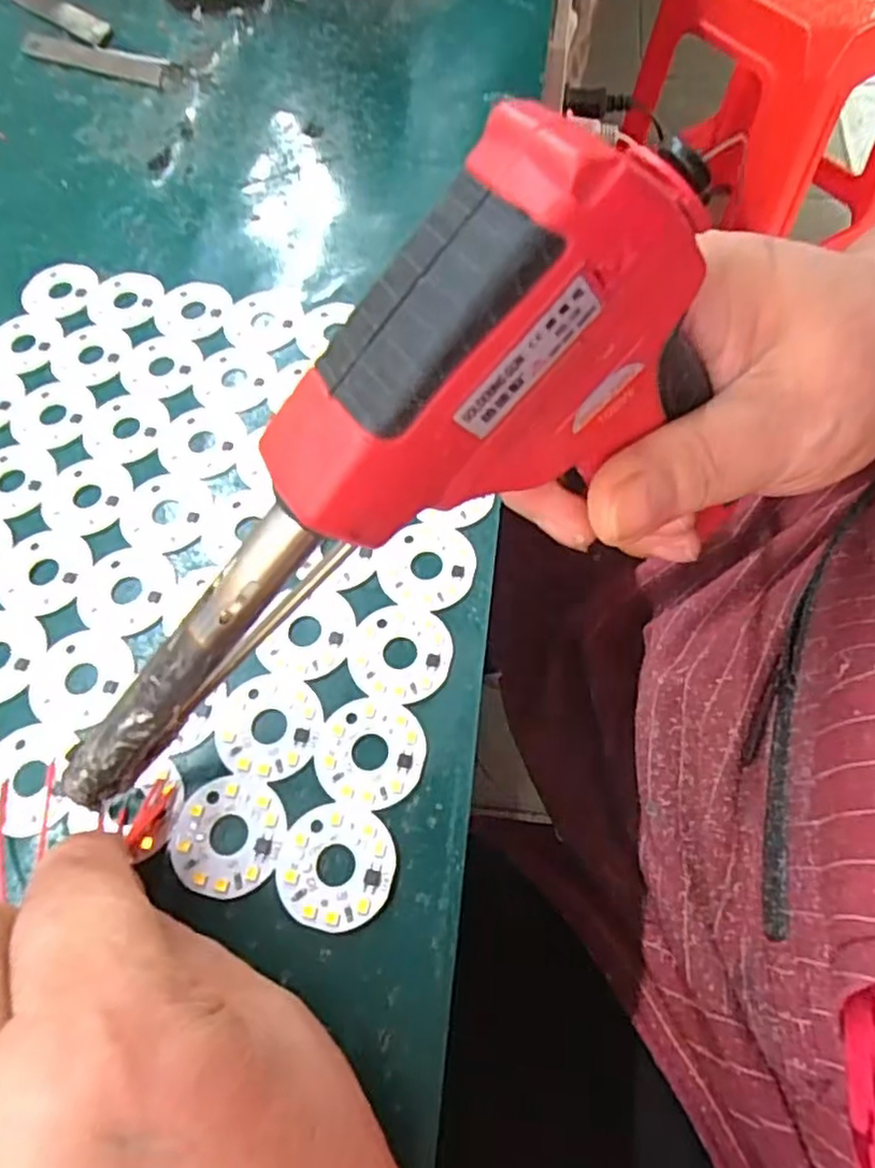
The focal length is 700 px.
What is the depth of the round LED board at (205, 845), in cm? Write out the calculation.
Opposite edges: (227, 775), (226, 900)
Real size: about 3.4 cm
Size in the image = sqrt((227 - 226)^2 + (900 - 775)^2) = 125 px
Depth = focal length * real size / size in the image = 700 * 3.4 / 125 = 19.0 cm
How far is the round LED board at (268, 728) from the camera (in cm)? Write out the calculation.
Opposite edges: (214, 724), (322, 724)
Real size: about 3.1 cm
Size in the image = 322 - 214 = 108 px
Depth = focal length * real size / size in the image = 700 * 3.1 / 108 = 20.1 cm
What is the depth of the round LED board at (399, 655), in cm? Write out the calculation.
Opposite edges: (347, 655), (453, 655)
Real size: about 3.2 cm
Size in the image = 453 - 347 = 106 px
Depth = focal length * real size / size in the image = 700 * 3.2 / 106 = 21.1 cm
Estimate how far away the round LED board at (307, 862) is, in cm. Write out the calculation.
Opposite edges: (335, 802), (335, 934)
Real size: about 3.5 cm
Size in the image = 934 - 802 = 132 px
Depth = focal length * real size / size in the image = 700 * 3.5 / 132 = 18.6 cm
